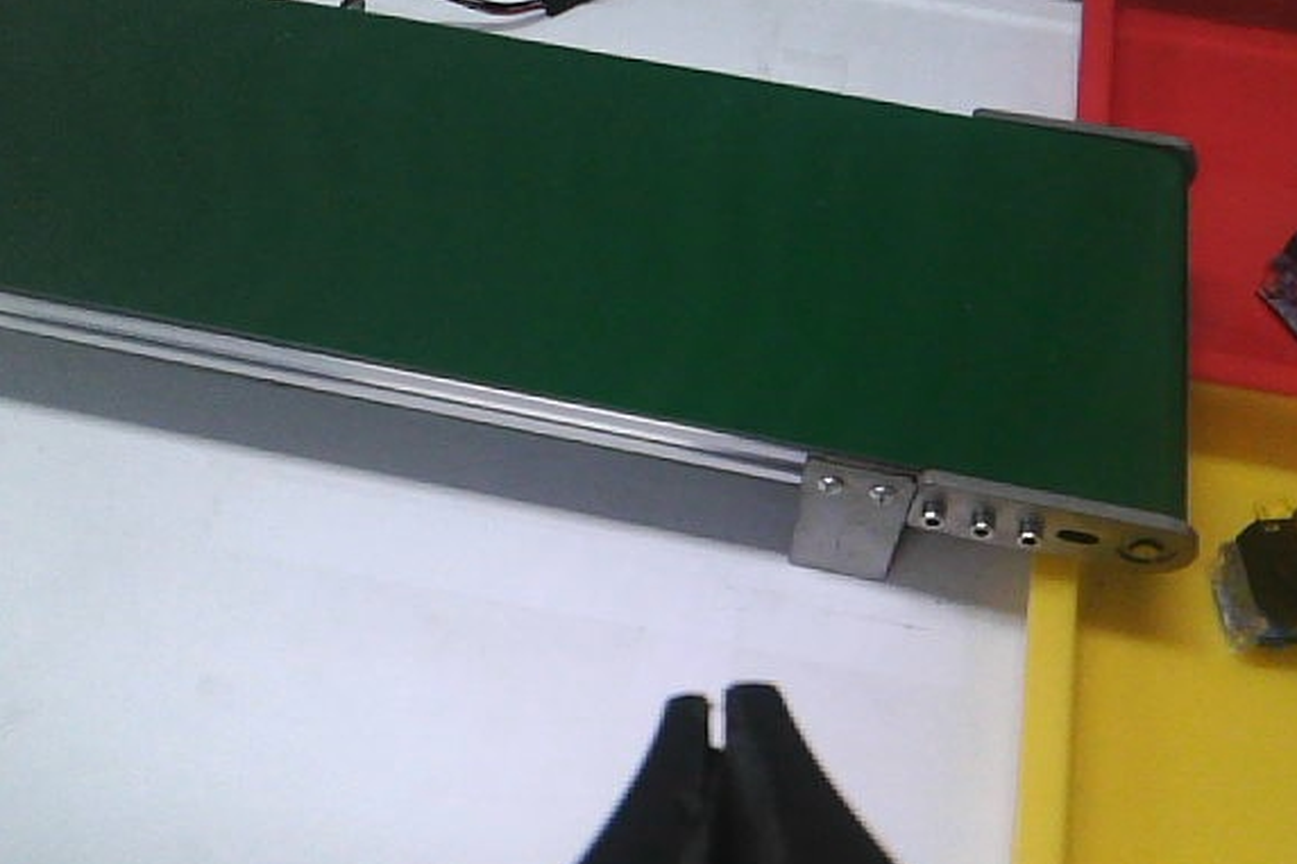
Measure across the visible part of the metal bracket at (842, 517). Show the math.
Actual size ≈ 3.2 cm
Endpoints: (800, 509), (900, 529)
Size in pixels = √((900 - 800)² + (529 - 509)²) = 102 px
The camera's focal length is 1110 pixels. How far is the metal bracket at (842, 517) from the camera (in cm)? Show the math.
Distance = focal length × actual size / size in pixels = 1110 × 3.2 / 102 = 34.8 cm
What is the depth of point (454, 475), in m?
0.40
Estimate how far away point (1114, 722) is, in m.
0.36
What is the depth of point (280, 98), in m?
0.40
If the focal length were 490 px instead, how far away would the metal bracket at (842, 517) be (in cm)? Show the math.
Distance = focal length × actual size / size in pixels = 490 × 3.2 / 102 = 15.4 cm
